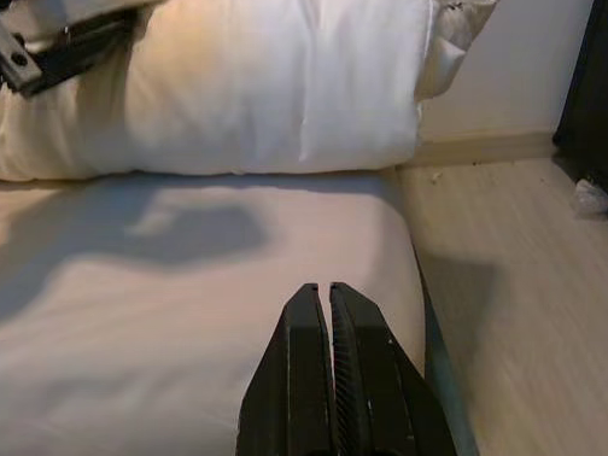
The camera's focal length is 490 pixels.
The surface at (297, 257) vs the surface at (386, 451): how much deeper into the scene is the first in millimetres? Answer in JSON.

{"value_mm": 150}

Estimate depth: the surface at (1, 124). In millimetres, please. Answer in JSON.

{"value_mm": 265}

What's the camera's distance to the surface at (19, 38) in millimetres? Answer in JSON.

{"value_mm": 210}

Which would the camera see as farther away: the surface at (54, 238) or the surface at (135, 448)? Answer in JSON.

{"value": "surface at (54, 238)"}

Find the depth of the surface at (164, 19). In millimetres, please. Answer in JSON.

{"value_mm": 232}

